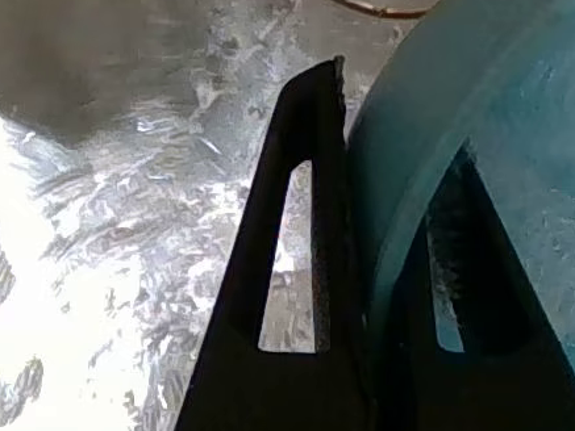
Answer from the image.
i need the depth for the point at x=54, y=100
28.0 centimeters

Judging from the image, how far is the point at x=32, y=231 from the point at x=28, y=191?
1.4 centimeters

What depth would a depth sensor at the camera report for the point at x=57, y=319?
29.6 centimeters

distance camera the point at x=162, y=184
29.6 centimeters

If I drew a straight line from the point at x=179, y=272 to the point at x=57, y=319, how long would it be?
4.5 centimeters

